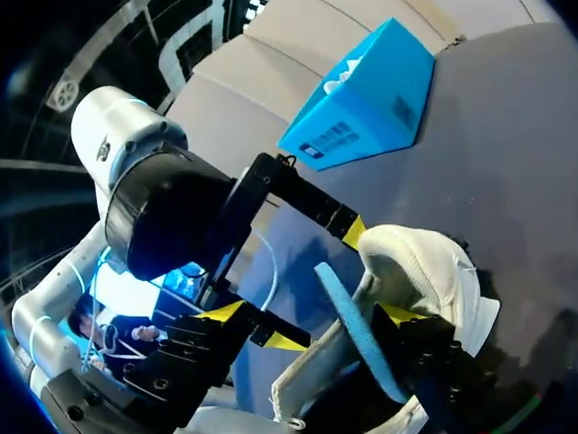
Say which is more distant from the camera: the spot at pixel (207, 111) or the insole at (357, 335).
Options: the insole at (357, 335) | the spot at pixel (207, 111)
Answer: the spot at pixel (207, 111)
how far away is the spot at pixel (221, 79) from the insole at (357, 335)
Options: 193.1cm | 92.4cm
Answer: 193.1cm
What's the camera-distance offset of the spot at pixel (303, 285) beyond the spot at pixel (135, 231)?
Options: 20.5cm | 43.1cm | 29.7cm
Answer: 29.7cm
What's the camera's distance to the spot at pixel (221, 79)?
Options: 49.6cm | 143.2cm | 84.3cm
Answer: 143.2cm
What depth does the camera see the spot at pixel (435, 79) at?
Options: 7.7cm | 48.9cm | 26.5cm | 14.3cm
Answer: 26.5cm
